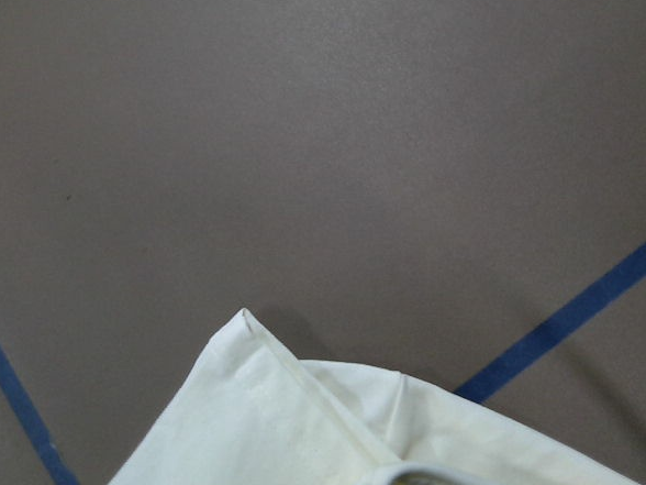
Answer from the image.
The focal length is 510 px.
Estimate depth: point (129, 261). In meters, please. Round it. Estimated at 0.24 meters.
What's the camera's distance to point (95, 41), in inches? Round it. Its depth is about 10 inches.
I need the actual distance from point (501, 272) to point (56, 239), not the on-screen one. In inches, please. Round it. Close to 8 inches.
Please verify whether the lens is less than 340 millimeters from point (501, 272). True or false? true
